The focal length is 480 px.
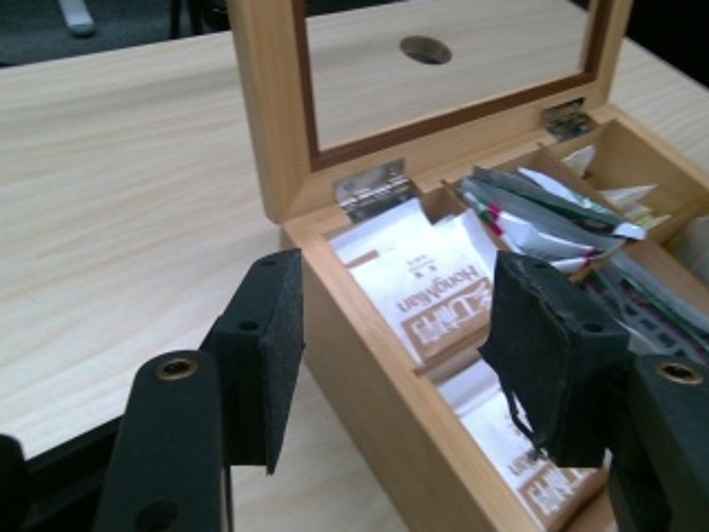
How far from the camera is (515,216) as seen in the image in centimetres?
21.8

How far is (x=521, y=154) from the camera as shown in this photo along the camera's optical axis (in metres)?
0.245

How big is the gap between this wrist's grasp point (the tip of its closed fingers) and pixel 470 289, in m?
0.094

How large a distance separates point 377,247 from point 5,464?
0.160m

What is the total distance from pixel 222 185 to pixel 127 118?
9.1 cm

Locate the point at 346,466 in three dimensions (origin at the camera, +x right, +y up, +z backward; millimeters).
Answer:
(-3, -89, -213)

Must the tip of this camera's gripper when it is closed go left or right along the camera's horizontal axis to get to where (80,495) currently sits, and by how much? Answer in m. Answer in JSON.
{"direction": "left", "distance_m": 0.046}

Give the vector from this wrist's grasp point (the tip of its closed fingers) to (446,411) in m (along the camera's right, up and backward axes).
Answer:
(0.019, -0.040, -0.044)

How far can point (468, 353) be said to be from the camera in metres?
0.190

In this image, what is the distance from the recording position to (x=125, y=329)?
237 mm

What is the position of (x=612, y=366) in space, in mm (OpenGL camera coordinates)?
(40, -15, -73)

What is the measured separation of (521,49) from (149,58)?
1.116 feet

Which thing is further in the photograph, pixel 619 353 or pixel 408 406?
pixel 408 406

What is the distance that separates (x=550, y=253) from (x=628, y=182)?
0.120 meters

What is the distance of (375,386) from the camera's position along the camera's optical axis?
17.6cm

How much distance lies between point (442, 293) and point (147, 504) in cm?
16.0

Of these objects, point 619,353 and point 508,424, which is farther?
point 508,424

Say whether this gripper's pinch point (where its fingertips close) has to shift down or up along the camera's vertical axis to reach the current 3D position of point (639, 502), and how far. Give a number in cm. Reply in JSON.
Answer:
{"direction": "down", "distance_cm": 2.5}

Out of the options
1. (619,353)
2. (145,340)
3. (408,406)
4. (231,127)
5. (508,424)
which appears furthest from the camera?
(231,127)

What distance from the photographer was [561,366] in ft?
0.248

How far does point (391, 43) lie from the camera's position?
441 mm

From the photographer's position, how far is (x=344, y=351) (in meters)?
0.188

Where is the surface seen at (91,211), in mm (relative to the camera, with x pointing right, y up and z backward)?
(-151, 31, -276)

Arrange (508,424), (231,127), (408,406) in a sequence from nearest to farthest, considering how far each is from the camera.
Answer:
(408,406) → (508,424) → (231,127)

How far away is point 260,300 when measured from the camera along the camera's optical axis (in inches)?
3.32

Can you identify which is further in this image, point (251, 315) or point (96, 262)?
point (96, 262)

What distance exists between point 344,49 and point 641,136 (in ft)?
0.840
